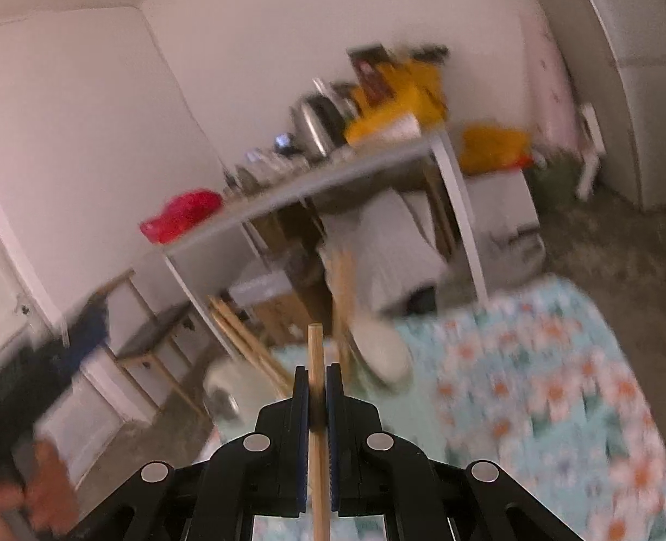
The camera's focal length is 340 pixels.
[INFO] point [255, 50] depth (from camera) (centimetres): 184
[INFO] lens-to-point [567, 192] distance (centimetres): 145
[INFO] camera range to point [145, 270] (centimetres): 167
